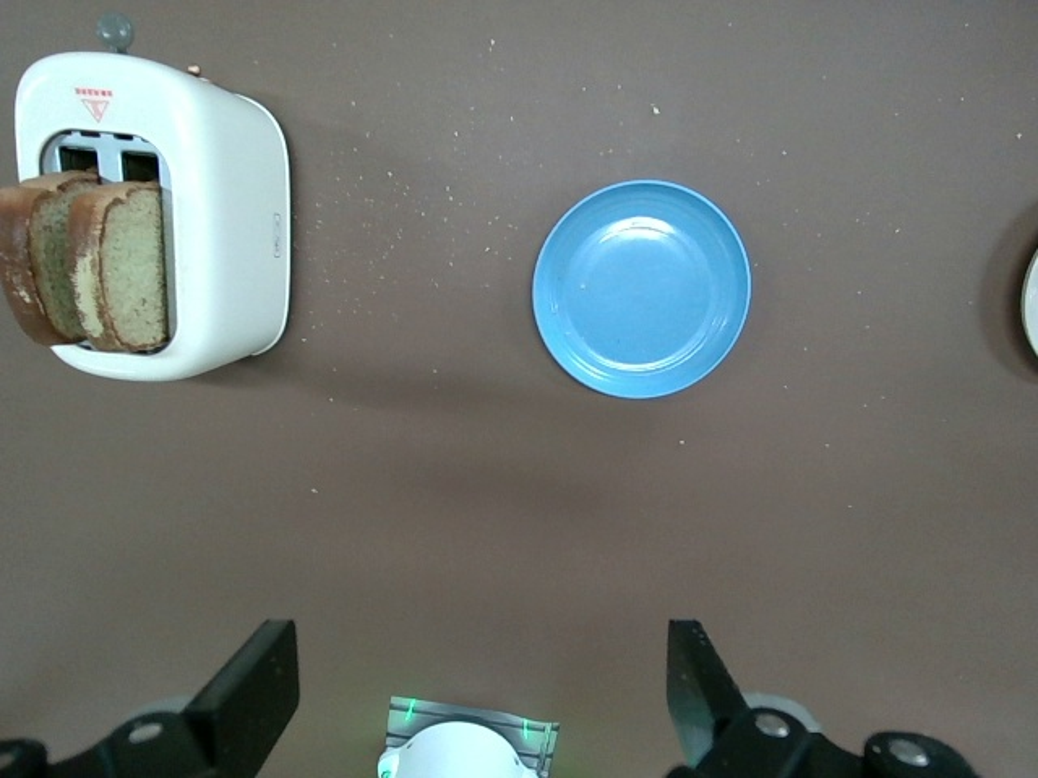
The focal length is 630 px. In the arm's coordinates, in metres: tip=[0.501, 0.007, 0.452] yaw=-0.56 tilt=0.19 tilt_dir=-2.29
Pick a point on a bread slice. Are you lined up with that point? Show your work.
Bread slice: pixel (34, 206)
Spot straight below the gripper: (526, 331)
Gap right in the picture ≈ -0.284 m
Gap up in the picture ≈ 0.119 m
Picture right, in the arm's axes = (cos(yaw), sin(yaw)) = (cos(-0.56), sin(-0.56)) = (0.847, -0.531)
Picture up, in the arm's axes = (-sin(yaw), cos(yaw)) = (0.531, 0.847)
Move = gap right × picture right + gap up × picture up = -0.284 × (0.847, -0.531) + 0.119 × (0.531, 0.847) = (-0.177, 0.252) m
Goal = tip + move = (0.501, 0.007) + (-0.177, 0.252) = (0.324, 0.259) m
Distance to move = √((-0.177)² + 0.252²) = 0.308 m
Lined up (within 0.02 m)? 0.308 ≥ 0.02, so no
